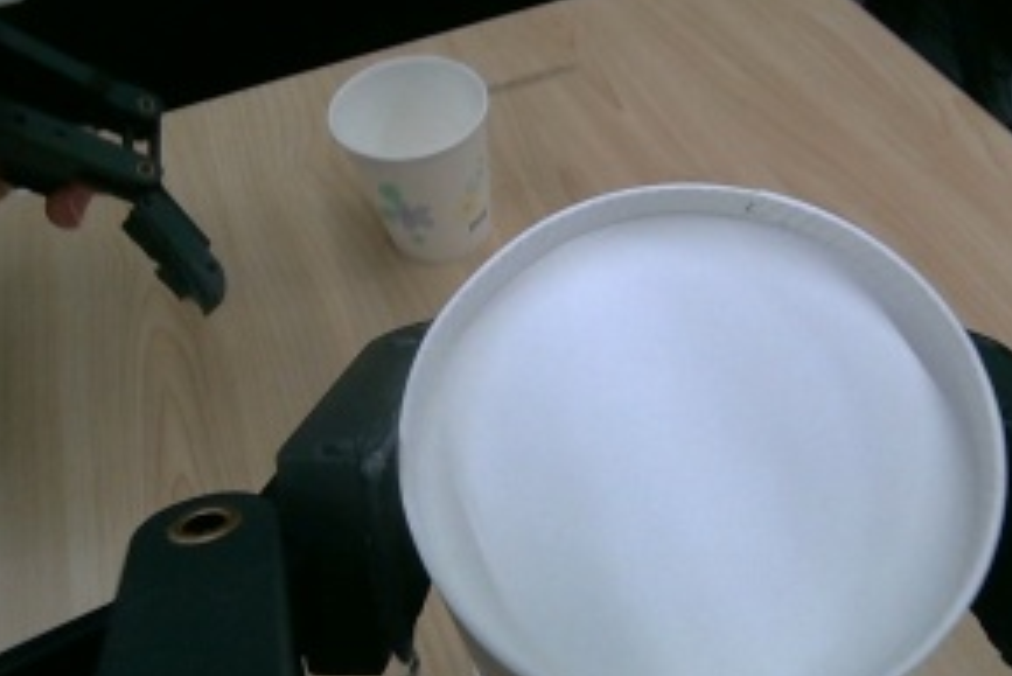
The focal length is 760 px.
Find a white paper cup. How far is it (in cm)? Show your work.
Pixel: (407, 113)
Opposite edges: (405, 57), (414, 257)
Span in the image = √((414 - 405)² + (257 - 57)²) = 200 px
Real span ≈ 9.5 cm
Depth = focal length × real span / span in the image = 760 × 9.5 / 200 = 36.1 cm
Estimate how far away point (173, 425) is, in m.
0.338
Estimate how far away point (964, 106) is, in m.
0.456
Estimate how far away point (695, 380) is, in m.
0.082
